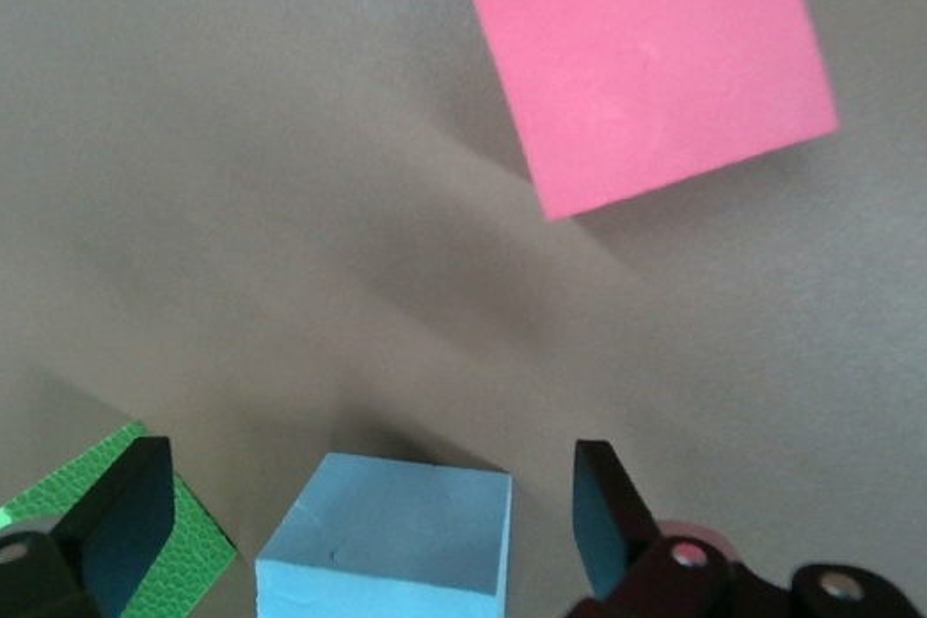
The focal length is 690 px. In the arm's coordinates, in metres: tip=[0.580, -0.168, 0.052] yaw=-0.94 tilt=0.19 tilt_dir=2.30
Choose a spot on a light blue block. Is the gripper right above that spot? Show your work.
Light blue block: at (384, 567)
Where the gripper would land: (418, 392)
Error right in the image ≈ 0.002 m
Error up in the image ≈ -0.026 m
Image right, in the arm's axes = (cos(yaw), sin(yaw)) = (cos(-0.94), sin(-0.94)) = (0.590, -0.808)
Image up, in the arm's axes = (-sin(yaw), cos(yaw)) = (0.808, 0.590)
Move = error right × image right + error up × image up = 0.002 × (0.590, -0.808) + (-0.026) × (0.808, 0.590) = (-0.020, -0.017) m
Goal = tip + move = (0.580, -0.168) + (-0.020, -0.017) = (0.560, -0.185) m
Distance to move = √((-0.020)² + (-0.017)²) = 0.026 m
Lined up (within 0.02 m)? 0.026 ≥ 0.02, so no
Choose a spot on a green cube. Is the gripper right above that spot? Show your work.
Green cube: at (185, 560)
Where the gripper would land: (418, 392)
Error right in the image ≈ -0.073 m
Error up in the image ≈ -0.053 m
Image right, in the arm's axes = (cos(yaw), sin(yaw)) = (cos(-0.94), sin(-0.94)) = (0.590, -0.808)
Image up, in the arm's axes = (-sin(yaw), cos(yaw)) = (0.808, 0.590)
Move = error right × image right + error up × image up = -0.073 × (0.590, -0.808) + (-0.053) × (0.808, 0.590) = (-0.086, 0.028) m
Goal = tip + move = (0.580, -0.168) + (-0.086, 0.028) = (0.494, -0.140) m
Distance to move = √((-0.086)² + 0.028²) = 0.090 m
Lined up (within 0.02 m)? 0.090 ≥ 0.02, so no
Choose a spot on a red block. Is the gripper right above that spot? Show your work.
Red block: at (650, 25)
Where the gripper would land: (418, 392)
Error right in the image ≈ 0.061 m
Error up in the image ≈ 0.103 m
Image right, in the arm's axes = (cos(yaw), sin(yaw)) = (cos(-0.94), sin(-0.94)) = (0.590, -0.808)
Image up, in the arm's axes = (-sin(yaw), cos(yaw)) = (0.808, 0.590)
Move = error right × image right + error up × image up = 0.061 × (0.590, -0.808) + 0.103 × (0.808, 0.590) = (0.119, 0.011) m
Goal = tip + move = (0.580, -0.168) + (0.119, 0.011) = (0.699, -0.157) m
Distance to move = √(0.119² + 0.011²) = 0.120 m
Lined up (within 0.02 m)? 0.120 ≥ 0.02, so no
